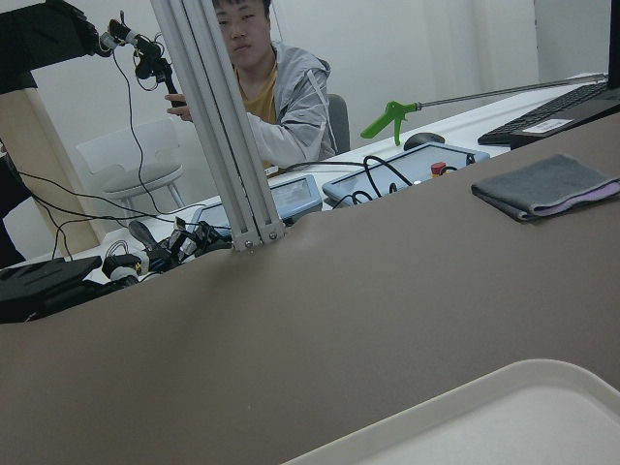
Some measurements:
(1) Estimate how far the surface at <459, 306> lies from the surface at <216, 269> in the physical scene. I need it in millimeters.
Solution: 303 mm.
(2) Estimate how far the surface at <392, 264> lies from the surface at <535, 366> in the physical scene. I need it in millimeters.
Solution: 196 mm.
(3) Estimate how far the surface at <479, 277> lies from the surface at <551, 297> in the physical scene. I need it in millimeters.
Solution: 63 mm.
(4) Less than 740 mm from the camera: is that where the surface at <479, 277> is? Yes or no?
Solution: Yes.
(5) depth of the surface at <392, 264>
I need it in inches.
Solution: 17.9 in.
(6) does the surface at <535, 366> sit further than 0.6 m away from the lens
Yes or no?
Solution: No.
